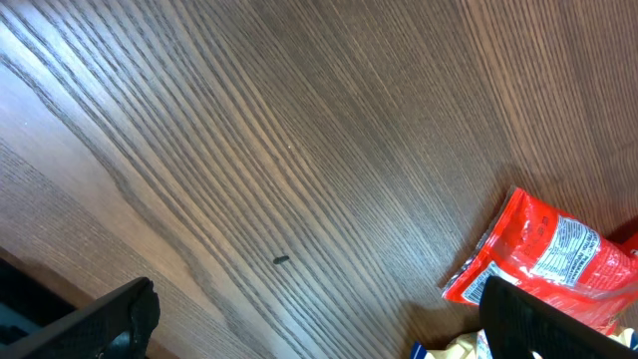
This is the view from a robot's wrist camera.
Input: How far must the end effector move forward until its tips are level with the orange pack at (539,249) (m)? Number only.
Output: 0.12
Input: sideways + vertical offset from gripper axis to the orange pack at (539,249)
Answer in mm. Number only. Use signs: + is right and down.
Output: [164, 79]
